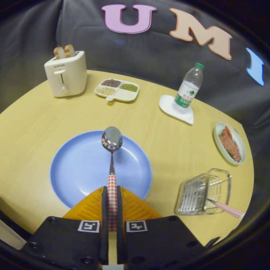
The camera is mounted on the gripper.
**Question:** How far does the camera sit from the point at x=49, y=105?
**Answer:** about 34.7 centimeters

**Question:** Estimate how far from the lens the white toaster at pixel x=66, y=74 is.
**Answer:** about 30.5 centimeters

**Question:** Is the separation between the blue plate at pixel x=76, y=165 and the camera under 10 centimeters? Write 1 for yes and 0 for no.
**Answer:** 0

**Question:** Is the point at x=180, y=132 less than 20 centimeters out from the lens? Write 1 for yes and 0 for no.
**Answer:** 0

**Question:** Compare the depth of the point at x=174, y=170 and the spoon at pixel x=112, y=149. Which is farther?
**Answer:** the point at x=174, y=170

**Question:** Say the depth of the point at x=110, y=51.
**Answer:** about 51.5 centimeters

**Question:** Tell me the distance from the viewpoint to the yellow table at pixel x=21, y=131.
**Answer:** about 26.0 centimeters

**Question:** If you measured straight from the spoon at pixel x=112, y=149 to the blue plate at pixel x=76, y=165 with a ruler, what would you get?
**Answer:** about 9.7 centimeters

